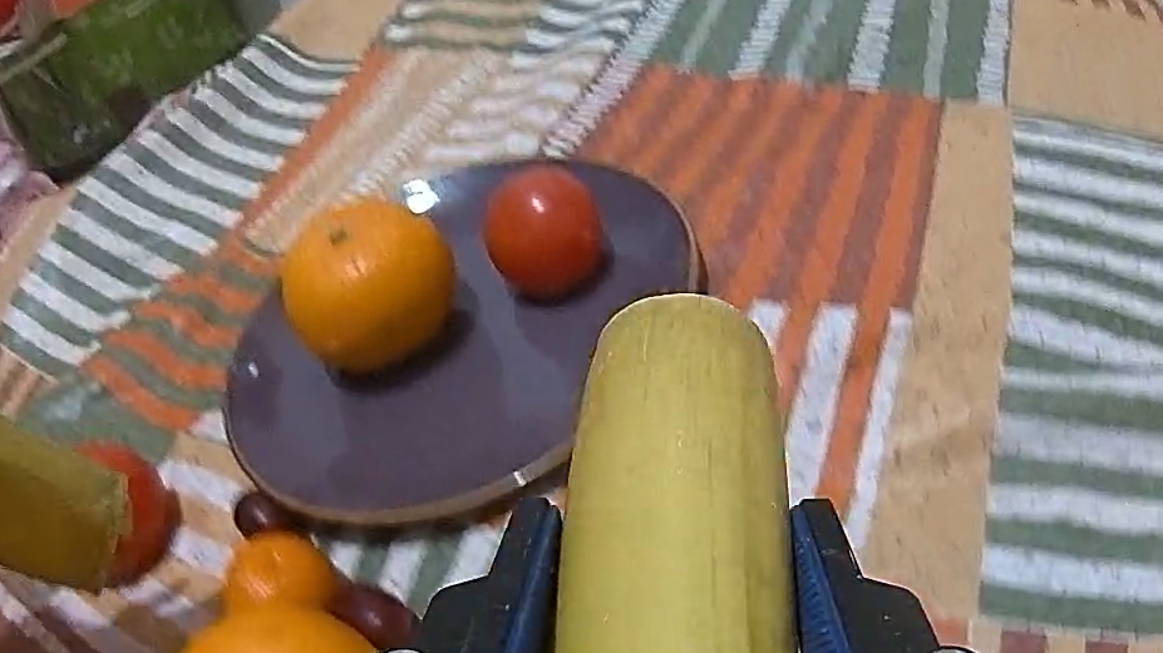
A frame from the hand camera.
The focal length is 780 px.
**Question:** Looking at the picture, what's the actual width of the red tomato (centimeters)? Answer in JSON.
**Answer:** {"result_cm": 4.5}

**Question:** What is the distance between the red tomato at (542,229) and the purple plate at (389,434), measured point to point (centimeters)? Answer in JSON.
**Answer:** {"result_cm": 9.3}

